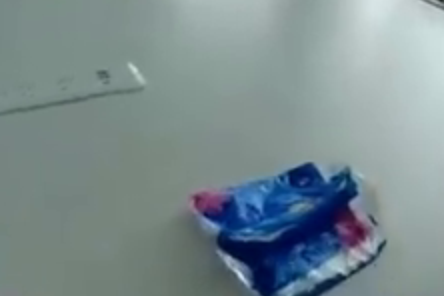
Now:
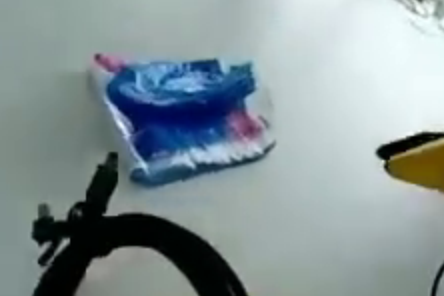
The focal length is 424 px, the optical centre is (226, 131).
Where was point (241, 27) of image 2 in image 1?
[321, 103]
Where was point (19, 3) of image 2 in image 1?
[101, 145]
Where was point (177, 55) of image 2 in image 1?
[271, 167]
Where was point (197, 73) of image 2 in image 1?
[297, 186]
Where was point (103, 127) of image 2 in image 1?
[219, 274]
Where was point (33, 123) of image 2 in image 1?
[149, 280]
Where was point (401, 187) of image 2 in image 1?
out of view
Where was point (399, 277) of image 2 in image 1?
out of view
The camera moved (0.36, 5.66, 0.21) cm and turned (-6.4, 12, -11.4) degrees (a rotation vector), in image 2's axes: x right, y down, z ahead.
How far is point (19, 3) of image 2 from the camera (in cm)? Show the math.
Same point in image 1: (101, 145)
Lens distortion: too large to triangulate
Estimated depth: about 32.3 cm
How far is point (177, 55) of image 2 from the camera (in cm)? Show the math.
Same point in image 1: (271, 167)
Lens distortion: small
Corrected for the turn = (271, 167) rotated by (6.4, -12, 11.4) degrees = (179, 119)
Shift in y = 119 - 55 = 64 px
Pixels from centre = 119 - 131 = -12 px
Depth = (focal length * move down - pixels from centre * move ahead) / shift = (424 * 5.66 - (-12) * 0.21) / 64 = (2399.84 - (-2.52)) / 64 = 2402.36 / 64 = 37.5 cm
